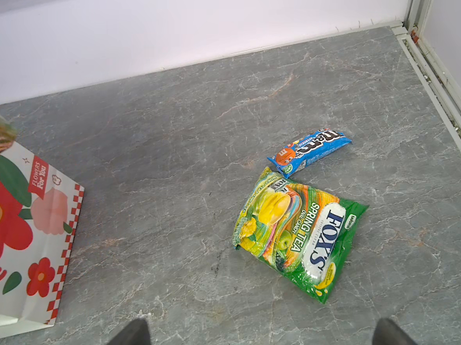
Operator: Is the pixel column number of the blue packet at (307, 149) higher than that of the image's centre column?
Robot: yes
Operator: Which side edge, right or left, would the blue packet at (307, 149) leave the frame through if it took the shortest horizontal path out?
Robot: right
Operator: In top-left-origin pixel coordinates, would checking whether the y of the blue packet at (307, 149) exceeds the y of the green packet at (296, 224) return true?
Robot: no
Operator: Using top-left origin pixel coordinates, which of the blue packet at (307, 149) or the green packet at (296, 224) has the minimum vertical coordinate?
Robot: the blue packet
